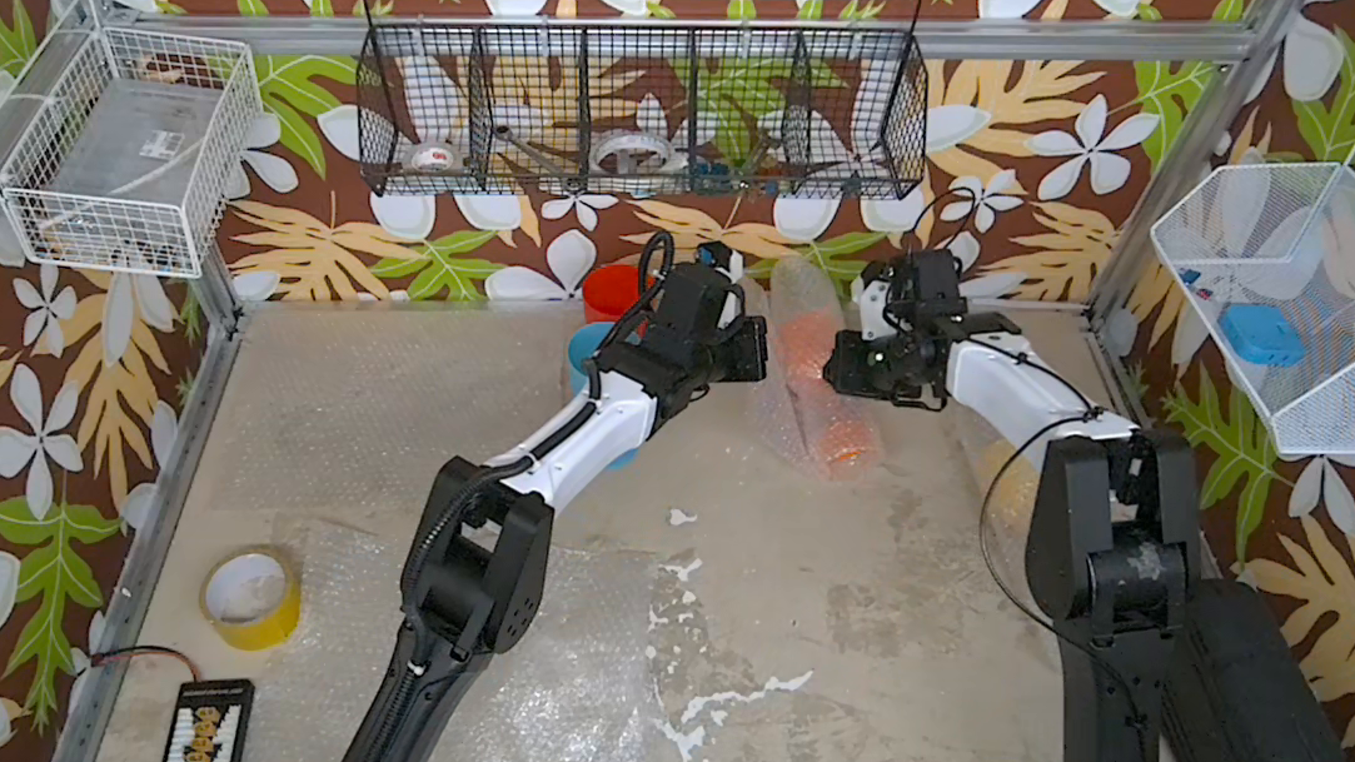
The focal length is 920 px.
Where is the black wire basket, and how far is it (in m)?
(521, 93), 1.019 m
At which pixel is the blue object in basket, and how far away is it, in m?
(1264, 334), 0.834 m
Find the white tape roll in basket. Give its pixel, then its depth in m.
(629, 140), 1.000 m
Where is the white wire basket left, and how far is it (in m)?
(125, 148), 0.875 m
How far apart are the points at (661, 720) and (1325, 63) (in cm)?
89.6
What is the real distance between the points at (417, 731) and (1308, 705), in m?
0.726
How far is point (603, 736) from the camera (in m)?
0.858
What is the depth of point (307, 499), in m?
1.038
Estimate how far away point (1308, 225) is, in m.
0.890
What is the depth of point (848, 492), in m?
1.052
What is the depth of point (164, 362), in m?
1.125
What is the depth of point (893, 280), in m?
0.898
